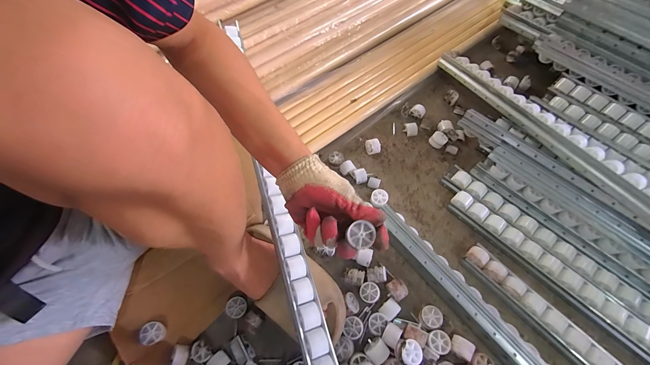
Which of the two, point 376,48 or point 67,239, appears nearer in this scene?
point 67,239

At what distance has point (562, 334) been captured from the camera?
0.438 meters

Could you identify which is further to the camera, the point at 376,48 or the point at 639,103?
the point at 376,48

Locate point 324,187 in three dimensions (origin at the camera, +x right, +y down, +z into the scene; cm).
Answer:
(0.0, 0.6, 33.8)

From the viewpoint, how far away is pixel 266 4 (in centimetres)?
74.6

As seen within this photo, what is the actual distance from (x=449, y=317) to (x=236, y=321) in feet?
1.240

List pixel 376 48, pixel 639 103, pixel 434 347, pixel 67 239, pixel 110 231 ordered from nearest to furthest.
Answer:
pixel 67 239, pixel 110 231, pixel 434 347, pixel 639 103, pixel 376 48

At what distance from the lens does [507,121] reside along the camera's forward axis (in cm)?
63.3

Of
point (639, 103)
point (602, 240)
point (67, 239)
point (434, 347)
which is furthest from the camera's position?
point (639, 103)

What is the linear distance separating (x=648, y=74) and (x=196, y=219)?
34.48 inches

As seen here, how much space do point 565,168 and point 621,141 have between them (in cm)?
15.4

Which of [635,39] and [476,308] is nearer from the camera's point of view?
[476,308]

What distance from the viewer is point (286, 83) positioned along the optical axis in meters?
0.721

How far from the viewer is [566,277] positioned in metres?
0.482

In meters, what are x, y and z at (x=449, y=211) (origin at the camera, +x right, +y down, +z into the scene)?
(0.264, 0.062, 0.586)

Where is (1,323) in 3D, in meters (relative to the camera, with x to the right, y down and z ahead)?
(-0.407, 0.178, 0.347)

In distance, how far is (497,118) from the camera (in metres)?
0.645

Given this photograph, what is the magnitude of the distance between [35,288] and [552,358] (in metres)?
0.780

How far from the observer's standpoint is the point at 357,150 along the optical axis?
0.672 metres

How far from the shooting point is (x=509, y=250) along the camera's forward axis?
0.526 meters

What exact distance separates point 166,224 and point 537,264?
0.592 metres

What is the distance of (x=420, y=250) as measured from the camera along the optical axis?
1.664 ft

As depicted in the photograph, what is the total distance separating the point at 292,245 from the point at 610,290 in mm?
546
